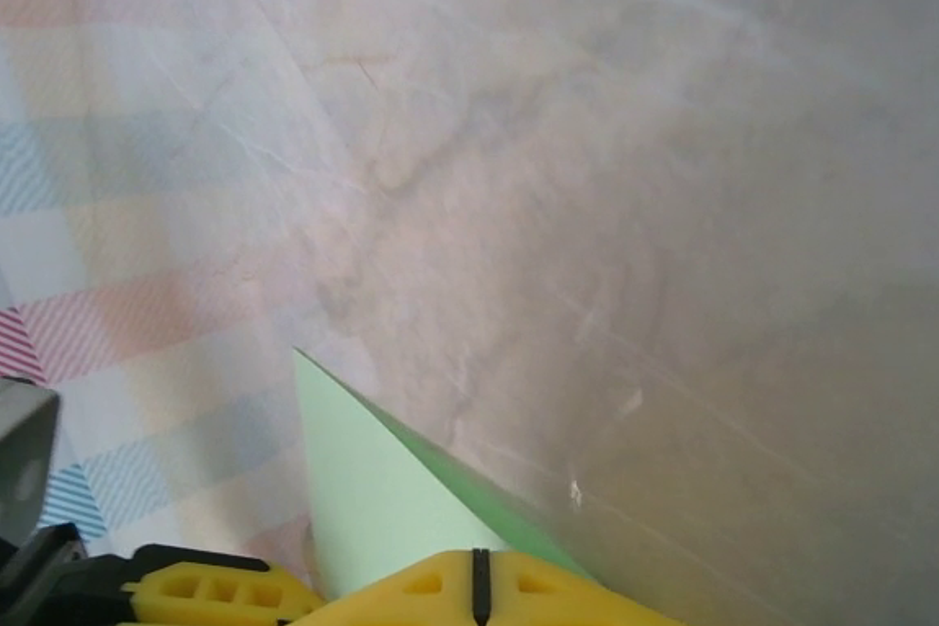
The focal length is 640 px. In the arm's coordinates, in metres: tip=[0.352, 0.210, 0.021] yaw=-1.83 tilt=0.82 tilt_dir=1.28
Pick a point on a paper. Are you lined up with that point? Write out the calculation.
Paper: at (394, 502)
Spot straight below the gripper: (534, 550)
Gap right in the image: about -0.039 m
Gap up in the image: about -0.013 m, after correcting for the viewing angle (in raw pixels, the point is above the landing spot)
Image right, in the arm's axes = (cos(yaw), sin(yaw)) = (cos(-1.83), sin(-1.83)) = (-0.256, -0.967)
Image up, in the arm's axes = (-sin(yaw), cos(yaw)) = (0.967, -0.256)
Move = gap right * image right + gap up * image up = -0.039 * (-0.256, -0.967) + (-0.013) * (0.967, -0.256) = (-0.003, 0.041) m
Target = tip + move = (0.352, 0.210) + (-0.003, 0.041) = (0.349, 0.251) m
Length of the move = sqrt((-0.003)^2 + 0.041^2) = 0.041 m
Lined up (within 0.02 m)? 0.041 >= 0.02, so no
